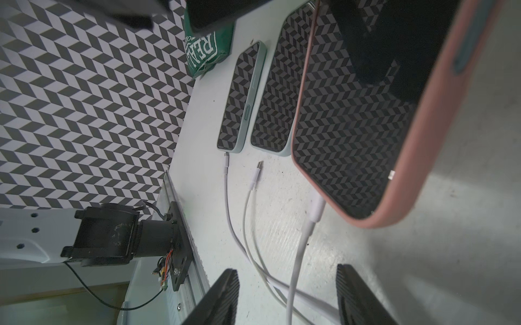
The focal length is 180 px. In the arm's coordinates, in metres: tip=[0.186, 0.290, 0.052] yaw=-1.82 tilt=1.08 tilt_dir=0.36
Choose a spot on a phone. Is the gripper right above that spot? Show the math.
Phone: at (250, 61)
Spot straight below the gripper: (327, 263)
Offset right in the image ≈ -0.082 m
Offset up in the image ≈ 0.228 m
Image right, in the arm's axes = (cos(yaw), sin(yaw)) = (cos(-1.82), sin(-1.82)) = (-0.247, -0.969)
Image up, in the arm's axes = (-sin(yaw), cos(yaw)) = (0.969, -0.247)
Move = offset right · image right + offset up · image up = -0.082 · (-0.247, -0.969) + 0.228 · (0.969, -0.247) = (0.241, 0.023) m
New position = tip + move = (0.186, 0.290) + (0.241, 0.023) = (0.427, 0.313) m
Length of the move = √(0.241² + 0.023²) = 0.242 m
Lined up (within 0.02 m)? 0.242 ≥ 0.02, so no
